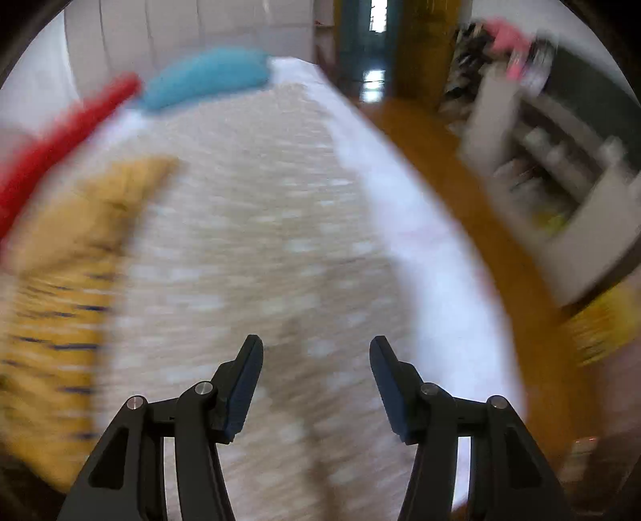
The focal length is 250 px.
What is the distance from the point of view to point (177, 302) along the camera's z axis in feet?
0.56

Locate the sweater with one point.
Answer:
(60, 289)

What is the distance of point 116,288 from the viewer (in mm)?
176

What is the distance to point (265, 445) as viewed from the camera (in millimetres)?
125

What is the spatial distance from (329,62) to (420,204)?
2.71 metres

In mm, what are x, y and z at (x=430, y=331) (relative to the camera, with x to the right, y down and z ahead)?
(85, 42, 167)

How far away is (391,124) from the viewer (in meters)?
1.56

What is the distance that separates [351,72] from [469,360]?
3019 millimetres

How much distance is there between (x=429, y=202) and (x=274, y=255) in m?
0.17

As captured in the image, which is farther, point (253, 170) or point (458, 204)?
point (458, 204)

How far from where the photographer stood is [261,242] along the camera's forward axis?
0.20 metres

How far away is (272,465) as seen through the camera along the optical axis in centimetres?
11.8

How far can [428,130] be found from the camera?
1.56m

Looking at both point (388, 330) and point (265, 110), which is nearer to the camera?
point (388, 330)

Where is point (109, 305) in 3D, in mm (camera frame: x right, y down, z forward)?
(-192, 28, 167)

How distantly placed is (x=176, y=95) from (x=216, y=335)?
72.8cm

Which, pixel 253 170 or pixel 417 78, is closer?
pixel 253 170

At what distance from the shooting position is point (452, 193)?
116.9cm
